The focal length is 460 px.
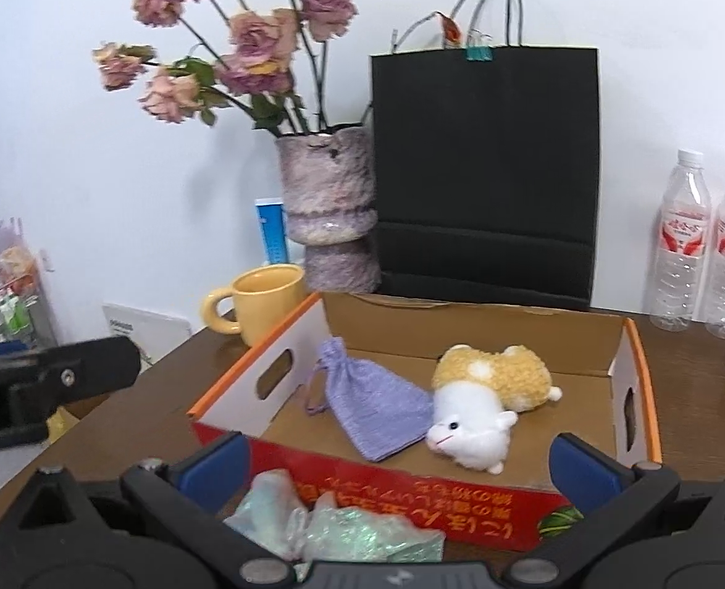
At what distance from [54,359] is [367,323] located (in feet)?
1.320

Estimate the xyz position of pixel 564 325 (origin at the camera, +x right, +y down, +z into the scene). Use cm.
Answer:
(19.4, 2.8, 41.2)

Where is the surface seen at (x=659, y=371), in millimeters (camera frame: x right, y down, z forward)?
(319, 79, 416)

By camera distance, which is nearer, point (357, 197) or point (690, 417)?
point (690, 417)

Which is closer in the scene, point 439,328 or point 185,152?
point 439,328

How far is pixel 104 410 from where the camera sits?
46.9 cm

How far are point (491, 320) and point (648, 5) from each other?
0.433 m

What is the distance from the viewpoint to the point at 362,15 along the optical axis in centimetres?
56.6

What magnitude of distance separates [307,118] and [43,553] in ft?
1.982

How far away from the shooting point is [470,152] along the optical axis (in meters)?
0.457

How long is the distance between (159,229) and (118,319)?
41.3 centimetres

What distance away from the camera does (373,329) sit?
1.645 ft

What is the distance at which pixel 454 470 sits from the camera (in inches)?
13.11

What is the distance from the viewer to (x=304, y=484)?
0.995 feet

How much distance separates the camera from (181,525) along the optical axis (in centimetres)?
6.4

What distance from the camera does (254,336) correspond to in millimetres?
555

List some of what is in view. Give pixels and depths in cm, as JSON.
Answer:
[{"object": "shiny iridescent plastic bag", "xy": [334, 528], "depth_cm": 24.6}, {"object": "lilac drawstring pouch", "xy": [374, 407], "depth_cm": 40.4}, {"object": "open cardboard box", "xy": [254, 389], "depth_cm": 39.8}, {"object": "yellow-and-white plush animal", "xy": [485, 401], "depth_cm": 33.3}]

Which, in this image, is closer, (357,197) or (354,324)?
(354,324)
